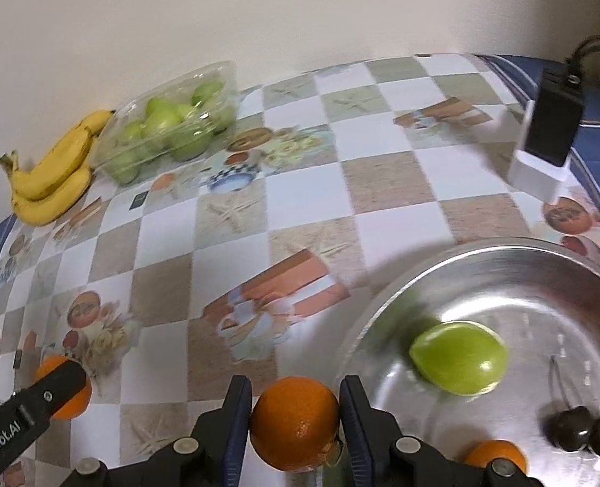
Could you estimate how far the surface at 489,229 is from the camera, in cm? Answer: 21.1 cm
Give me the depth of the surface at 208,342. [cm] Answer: 21.3 cm
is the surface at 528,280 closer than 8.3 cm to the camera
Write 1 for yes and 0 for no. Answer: 0
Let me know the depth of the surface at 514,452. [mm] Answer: 108 mm
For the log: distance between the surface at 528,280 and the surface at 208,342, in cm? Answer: 21.9 cm
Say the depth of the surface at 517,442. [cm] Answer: 12.9 cm
